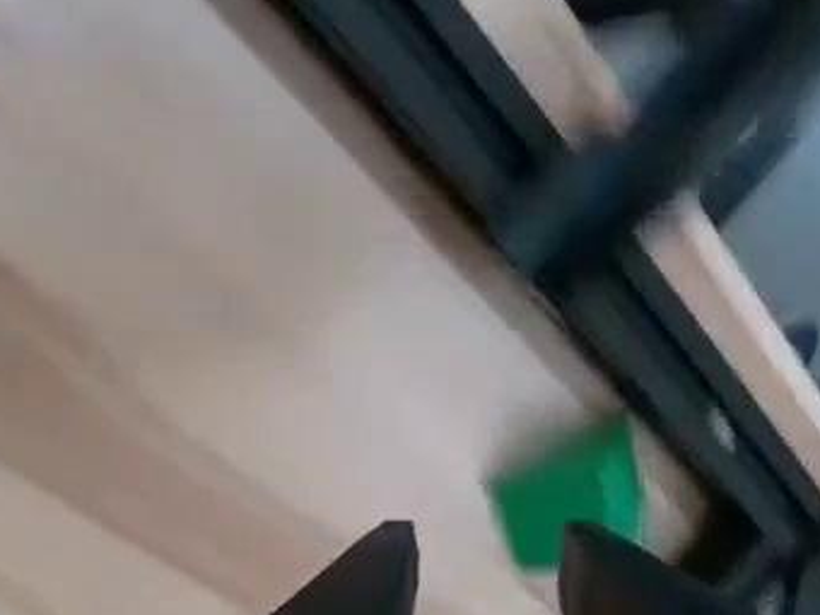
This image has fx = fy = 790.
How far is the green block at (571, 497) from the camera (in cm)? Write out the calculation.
Real span ~ 3.7 cm
Edges: (501, 521), (638, 475)
Span in the image = sqrt((638 - 501)**2 + (521 - 475)**2) = 145 px
Distance from the camera = focal length * real span / span in the image = 790 * 3.7 / 145 = 20.2 cm
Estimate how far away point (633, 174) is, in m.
0.14
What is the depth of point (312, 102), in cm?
14.8
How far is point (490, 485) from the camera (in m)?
0.19
